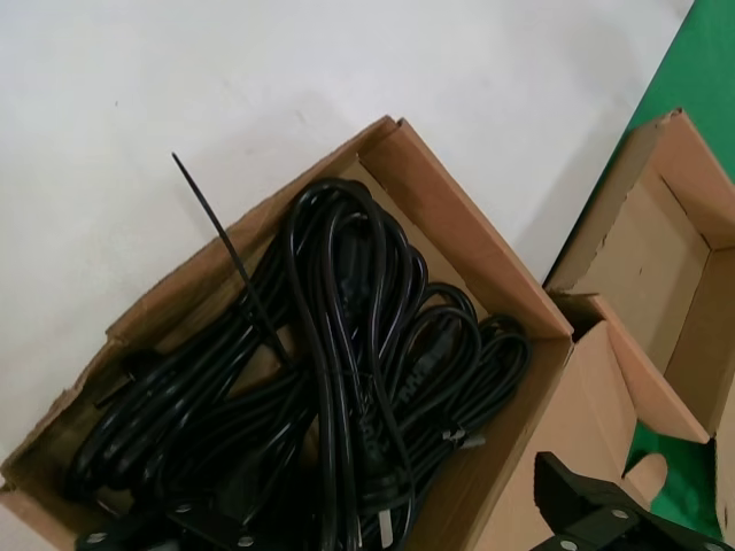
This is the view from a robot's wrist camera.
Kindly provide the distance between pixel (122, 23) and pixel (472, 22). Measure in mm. ~263 millimeters
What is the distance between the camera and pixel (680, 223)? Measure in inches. ~19.0 inches
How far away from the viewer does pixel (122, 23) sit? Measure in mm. ~237 millimeters
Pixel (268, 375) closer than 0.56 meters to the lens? Yes
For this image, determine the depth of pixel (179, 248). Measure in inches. ~9.3 inches
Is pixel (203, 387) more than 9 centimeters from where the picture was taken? Yes
